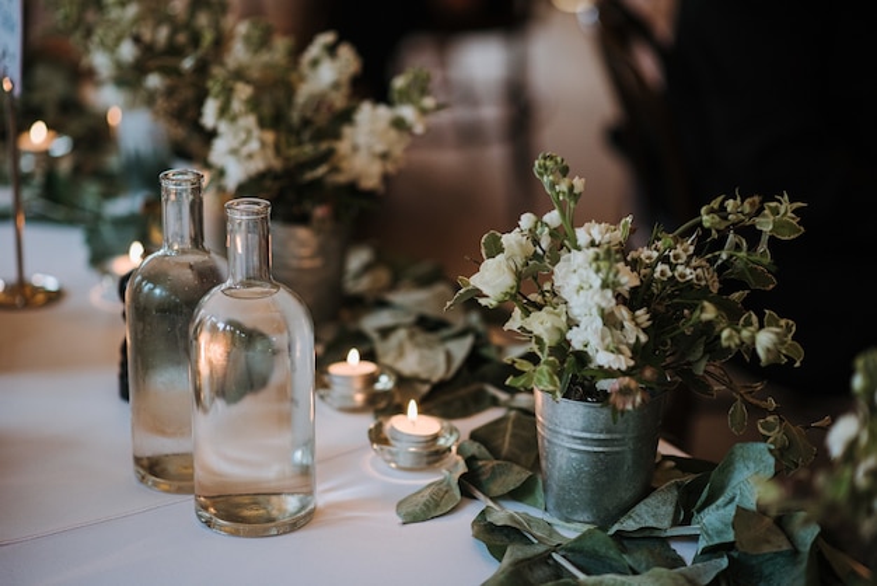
the depth at the clear glass bottle near (254, 391), in meters? Reply in plain English.
The clear glass bottle near (254, 391) is at a depth of 1.088 meters.

How far into the scene is the glass votive holder near (412, 447), counting from the camera, in meters? Reply in plain English.
Measured from the camera, the glass votive holder near (412, 447) is 1.198 meters away.

Compute the depth of the metal bucket near (594, 457) in camera coordinates. [meters] Reply in plain English.
In this image, the depth of the metal bucket near (594, 457) is roughly 1.089 meters.

Check whether the lit tealight candle near (413, 428) lies at a greater depth than the spot at pixel (659, 276). (yes/no)
Yes.

What's the distance to the white floral arrangement near (642, 304) from the camera position, in meters? Reply in plain English.
Measured from the camera, the white floral arrangement near (642, 304) is 1.071 meters away.

what is the distance from camera to the spot at pixel (327, 233) minus the distance to the spot at pixel (561, 461)
[meters] Reply in plain English.
The front-to-back separation from the spot at pixel (561, 461) back to the spot at pixel (327, 233) is 0.386 meters.

Work out how far the white floral arrangement near (642, 304) is from the glass votive holder near (412, 447). [meters] Reply in plain English.
Straight-line distance, the white floral arrangement near (642, 304) to the glass votive holder near (412, 447): 0.225 meters.

